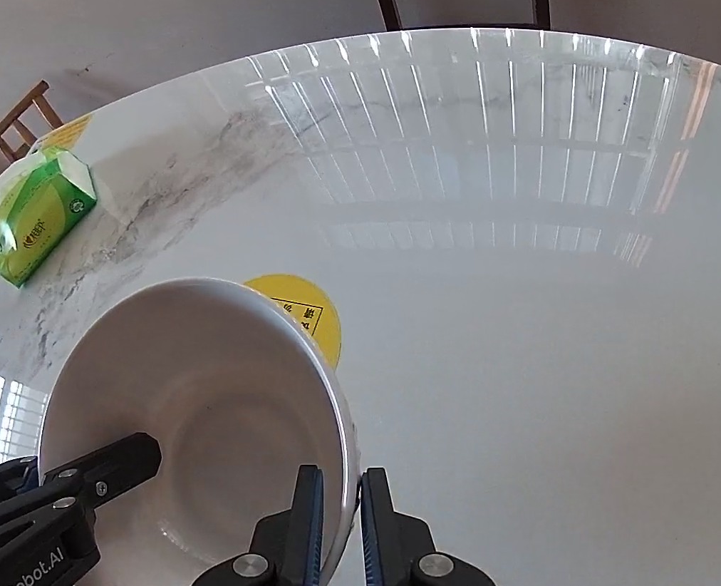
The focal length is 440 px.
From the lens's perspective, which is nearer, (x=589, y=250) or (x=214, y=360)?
(x=214, y=360)

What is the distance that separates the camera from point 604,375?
0.188 meters

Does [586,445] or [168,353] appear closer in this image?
[168,353]

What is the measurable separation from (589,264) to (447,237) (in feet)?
0.268

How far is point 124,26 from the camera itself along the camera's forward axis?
0.875 m

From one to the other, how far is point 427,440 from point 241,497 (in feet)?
0.303

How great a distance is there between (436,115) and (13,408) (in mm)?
432

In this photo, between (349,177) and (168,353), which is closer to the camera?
(168,353)

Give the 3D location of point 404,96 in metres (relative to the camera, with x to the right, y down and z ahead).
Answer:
(0.035, -0.153, 0.316)

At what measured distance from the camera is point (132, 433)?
0.145 meters

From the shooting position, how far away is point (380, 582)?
6.7 cm

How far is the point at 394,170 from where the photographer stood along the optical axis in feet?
0.924

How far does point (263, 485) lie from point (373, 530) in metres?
0.076

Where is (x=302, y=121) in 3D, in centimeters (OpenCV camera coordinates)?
(-4.5, -14.0, 33.4)

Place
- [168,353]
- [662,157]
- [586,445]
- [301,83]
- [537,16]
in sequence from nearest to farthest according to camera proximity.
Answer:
[168,353], [586,445], [662,157], [301,83], [537,16]

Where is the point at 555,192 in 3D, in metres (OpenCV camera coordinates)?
(0.116, -0.064, 0.243)

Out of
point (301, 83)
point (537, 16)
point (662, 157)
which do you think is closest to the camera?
point (662, 157)

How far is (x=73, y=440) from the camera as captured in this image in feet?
0.414

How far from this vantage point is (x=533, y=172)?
253 mm

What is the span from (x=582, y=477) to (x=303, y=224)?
217 mm

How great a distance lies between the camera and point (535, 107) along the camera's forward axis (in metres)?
0.279

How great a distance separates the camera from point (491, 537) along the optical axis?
0.168 m

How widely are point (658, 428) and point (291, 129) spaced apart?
0.320 m
